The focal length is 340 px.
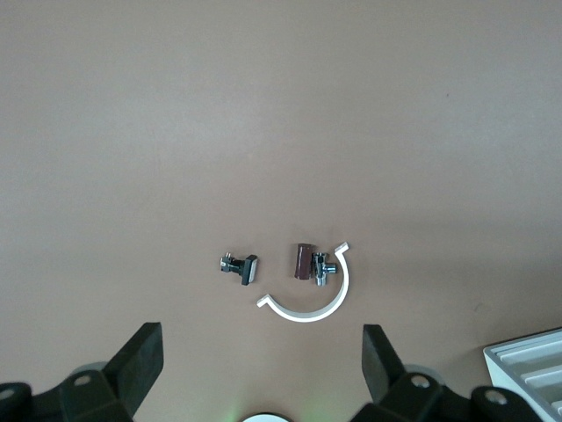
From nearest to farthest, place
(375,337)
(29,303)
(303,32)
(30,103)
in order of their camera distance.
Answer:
(375,337) → (303,32) → (30,103) → (29,303)

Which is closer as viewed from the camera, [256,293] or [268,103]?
[268,103]

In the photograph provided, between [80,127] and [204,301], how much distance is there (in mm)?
393

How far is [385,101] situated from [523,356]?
515 millimetres

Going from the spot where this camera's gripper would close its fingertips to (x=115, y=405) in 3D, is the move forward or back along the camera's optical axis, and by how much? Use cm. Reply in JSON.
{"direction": "back", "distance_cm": 7.7}

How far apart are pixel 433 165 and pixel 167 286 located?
1.761ft

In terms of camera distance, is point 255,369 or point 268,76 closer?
point 268,76

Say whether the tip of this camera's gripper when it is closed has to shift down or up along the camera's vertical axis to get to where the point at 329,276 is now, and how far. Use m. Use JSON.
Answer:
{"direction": "down", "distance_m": 0.052}

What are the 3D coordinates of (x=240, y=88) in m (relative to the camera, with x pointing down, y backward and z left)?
(-0.219, -0.590, 0.076)

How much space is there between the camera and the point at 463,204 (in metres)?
0.596

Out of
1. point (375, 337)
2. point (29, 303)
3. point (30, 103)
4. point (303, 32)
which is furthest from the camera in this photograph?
point (29, 303)

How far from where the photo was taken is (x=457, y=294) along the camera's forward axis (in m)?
0.621

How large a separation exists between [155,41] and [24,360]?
686mm

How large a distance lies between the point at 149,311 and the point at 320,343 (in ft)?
1.112

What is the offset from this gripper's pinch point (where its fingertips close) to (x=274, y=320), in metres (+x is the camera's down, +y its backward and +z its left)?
(0.140, -0.486, 0.008)

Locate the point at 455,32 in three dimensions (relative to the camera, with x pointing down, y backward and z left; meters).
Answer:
(-0.299, -0.555, -0.282)

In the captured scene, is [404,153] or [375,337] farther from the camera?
[404,153]

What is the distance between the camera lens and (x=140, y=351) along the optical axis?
12.7 centimetres

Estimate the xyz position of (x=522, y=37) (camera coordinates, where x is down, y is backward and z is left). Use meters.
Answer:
(-0.288, -0.550, -0.388)

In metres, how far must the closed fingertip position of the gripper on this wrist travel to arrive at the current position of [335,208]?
0.464

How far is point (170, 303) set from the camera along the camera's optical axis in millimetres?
659

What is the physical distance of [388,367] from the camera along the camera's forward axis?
11.6 centimetres

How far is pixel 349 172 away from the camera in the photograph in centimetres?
60.0

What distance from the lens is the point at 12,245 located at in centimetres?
66.1

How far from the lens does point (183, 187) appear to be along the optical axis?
2.044 ft

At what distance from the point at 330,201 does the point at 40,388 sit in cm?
71.1

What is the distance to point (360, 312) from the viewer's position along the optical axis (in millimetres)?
637
